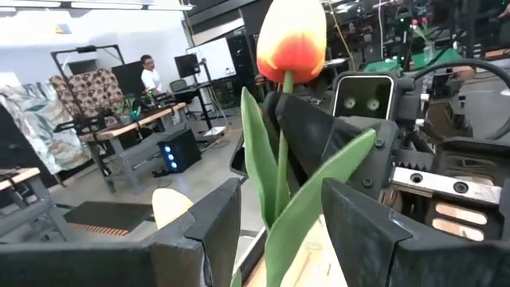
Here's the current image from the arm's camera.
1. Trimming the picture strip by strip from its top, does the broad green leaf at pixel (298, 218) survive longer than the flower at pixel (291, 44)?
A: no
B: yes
B
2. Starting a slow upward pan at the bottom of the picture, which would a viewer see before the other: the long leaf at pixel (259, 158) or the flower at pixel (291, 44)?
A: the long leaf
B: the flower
A
